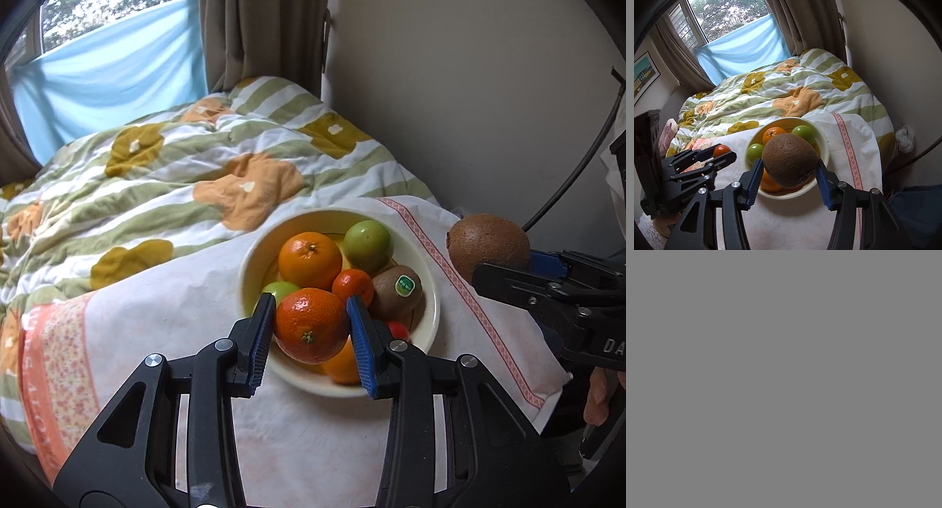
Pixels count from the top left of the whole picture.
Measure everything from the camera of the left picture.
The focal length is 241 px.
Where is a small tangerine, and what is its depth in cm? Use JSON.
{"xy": [353, 286], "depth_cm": 19.7}
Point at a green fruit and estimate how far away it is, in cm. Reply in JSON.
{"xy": [369, 242], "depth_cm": 22.7}
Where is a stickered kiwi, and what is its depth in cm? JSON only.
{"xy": [397, 291], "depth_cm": 20.8}
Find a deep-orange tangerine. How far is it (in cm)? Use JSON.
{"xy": [311, 326], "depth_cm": 9.6}
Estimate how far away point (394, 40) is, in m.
0.646
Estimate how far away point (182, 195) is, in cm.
53.5
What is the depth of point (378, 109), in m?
0.905
